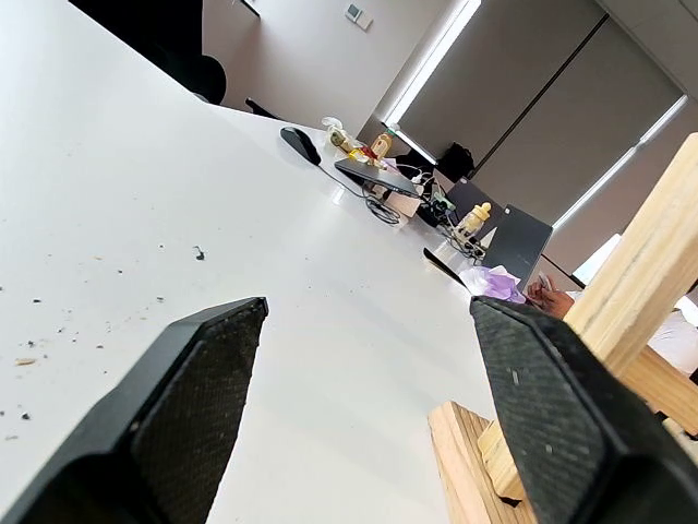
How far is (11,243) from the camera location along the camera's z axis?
144 millimetres

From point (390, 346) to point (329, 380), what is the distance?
0.325ft

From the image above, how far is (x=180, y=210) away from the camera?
0.249 meters

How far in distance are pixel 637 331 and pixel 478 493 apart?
0.117 metres

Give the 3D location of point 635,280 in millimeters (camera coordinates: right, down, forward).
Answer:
(131, -2, 158)

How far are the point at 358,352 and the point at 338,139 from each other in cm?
109.3

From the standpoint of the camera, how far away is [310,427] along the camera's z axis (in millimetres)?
169

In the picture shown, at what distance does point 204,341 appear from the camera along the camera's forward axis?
67 mm

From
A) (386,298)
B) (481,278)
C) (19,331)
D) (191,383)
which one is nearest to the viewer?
(191,383)

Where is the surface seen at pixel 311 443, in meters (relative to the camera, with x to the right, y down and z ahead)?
(-0.024, 0.079, 0.163)

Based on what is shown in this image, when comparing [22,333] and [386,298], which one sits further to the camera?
[386,298]

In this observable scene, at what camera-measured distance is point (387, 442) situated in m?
0.198

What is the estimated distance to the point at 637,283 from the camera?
0.157 m

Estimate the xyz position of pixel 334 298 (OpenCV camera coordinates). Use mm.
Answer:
(-24, 14, 296)

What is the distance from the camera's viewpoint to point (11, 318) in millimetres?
123

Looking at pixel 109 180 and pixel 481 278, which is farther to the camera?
pixel 481 278

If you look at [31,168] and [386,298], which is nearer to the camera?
[31,168]

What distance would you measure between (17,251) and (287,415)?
14.1cm

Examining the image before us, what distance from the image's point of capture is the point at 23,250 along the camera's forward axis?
0.146 m

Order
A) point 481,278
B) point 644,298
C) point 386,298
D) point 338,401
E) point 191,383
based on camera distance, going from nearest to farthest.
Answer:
point 191,383
point 644,298
point 338,401
point 386,298
point 481,278

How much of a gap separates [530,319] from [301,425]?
0.435 feet

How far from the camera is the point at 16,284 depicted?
0.133 metres

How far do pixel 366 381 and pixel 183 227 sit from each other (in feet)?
0.556
